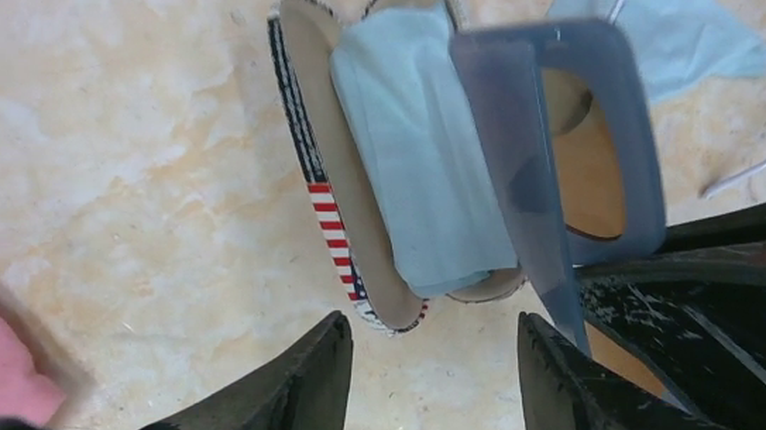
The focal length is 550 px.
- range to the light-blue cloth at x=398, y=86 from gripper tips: 0.158 meters
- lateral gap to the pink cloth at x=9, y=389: left by 0.179 meters
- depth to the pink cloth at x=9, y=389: 0.229 meters
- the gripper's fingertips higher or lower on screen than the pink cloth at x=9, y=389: higher
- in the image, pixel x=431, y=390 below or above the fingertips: below
